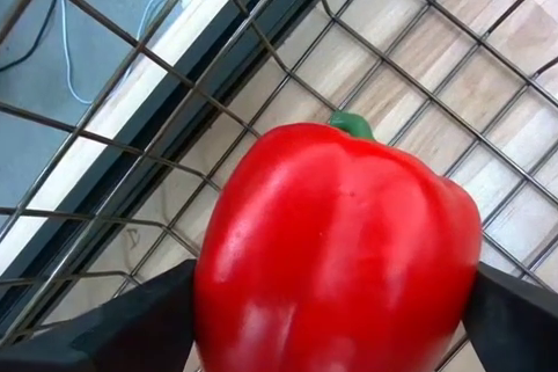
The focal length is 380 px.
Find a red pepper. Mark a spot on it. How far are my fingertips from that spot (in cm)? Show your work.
Where the fingertips would meet: pixel (331, 275), depth ≈ 11.0 cm
Red pepper: pixel (337, 262), depth ≈ 8.4 cm
Forward = object depth - fingertip depth = 8.4 - 11.0 = -2.6 cm
Right of the fingertips ≈ -0.1 cm
Down from the fingertips ≈ -0.7 cm
Distance = √(forward² + right² + down²) = √((-2.6)² + (-0.1)² + (-0.7)²) = 2.7 cm
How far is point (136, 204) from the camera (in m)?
0.161
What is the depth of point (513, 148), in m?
0.151
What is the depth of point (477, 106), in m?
0.152
